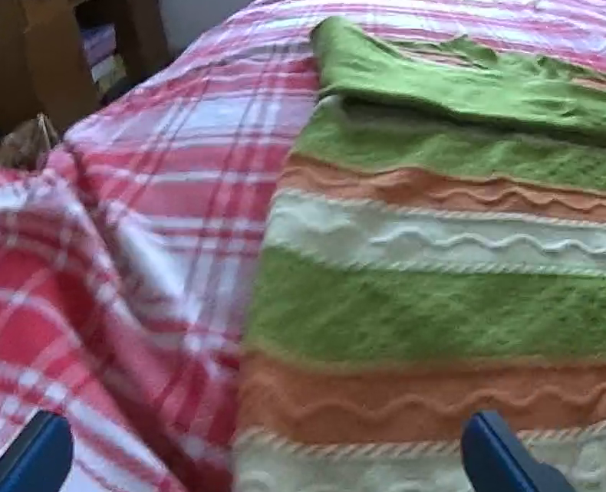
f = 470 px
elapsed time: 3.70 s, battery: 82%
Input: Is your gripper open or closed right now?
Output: My gripper is open, with its two fingers wide apart.
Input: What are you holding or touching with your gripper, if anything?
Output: I don't appear to be holding anything.
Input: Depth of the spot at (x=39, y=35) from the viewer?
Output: 130.5cm
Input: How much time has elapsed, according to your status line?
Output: 3.70 s
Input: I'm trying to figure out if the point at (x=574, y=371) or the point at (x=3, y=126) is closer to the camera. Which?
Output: the point at (x=574, y=371)
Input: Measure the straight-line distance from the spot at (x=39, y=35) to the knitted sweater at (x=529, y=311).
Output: 166.8cm
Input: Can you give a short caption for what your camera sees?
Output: Striped knit garment on plaid bedding
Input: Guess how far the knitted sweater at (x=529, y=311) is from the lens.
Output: 19.2cm
